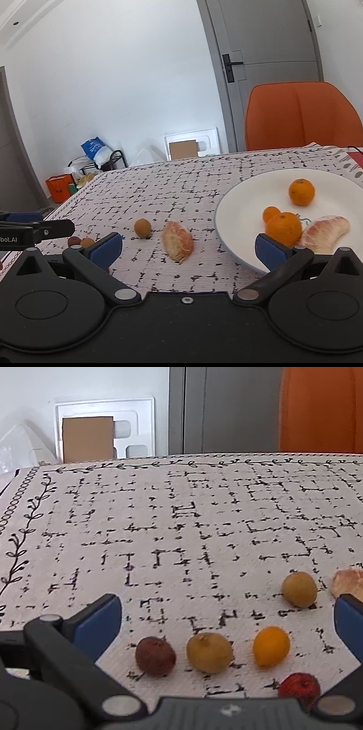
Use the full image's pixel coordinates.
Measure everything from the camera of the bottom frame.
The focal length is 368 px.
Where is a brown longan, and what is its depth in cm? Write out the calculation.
Pixel: (299, 588)
Opposite edges: (299, 570), (299, 608)
Size in the image = 608 − 570 = 38 px
Real size ≈ 2.8 cm
Depth = focal length × real size / size in the image = 368 × 2.8 / 38 = 27.1 cm
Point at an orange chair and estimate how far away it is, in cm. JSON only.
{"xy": [357, 405], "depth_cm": 83.0}
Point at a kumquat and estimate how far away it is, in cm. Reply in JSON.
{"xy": [272, 646], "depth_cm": 21.4}
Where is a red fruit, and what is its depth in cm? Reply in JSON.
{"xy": [299, 687], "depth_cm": 18.7}
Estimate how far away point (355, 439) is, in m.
0.850
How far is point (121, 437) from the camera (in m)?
1.629
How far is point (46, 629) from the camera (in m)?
0.083
